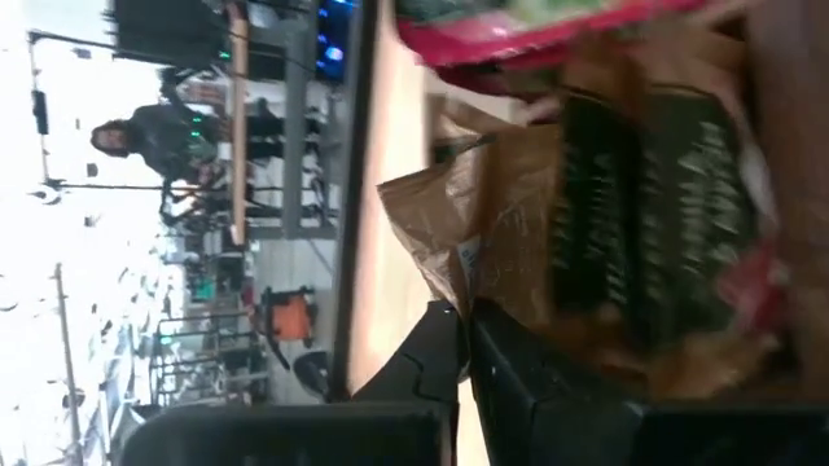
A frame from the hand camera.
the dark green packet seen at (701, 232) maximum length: 61mm
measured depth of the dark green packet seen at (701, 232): 105mm
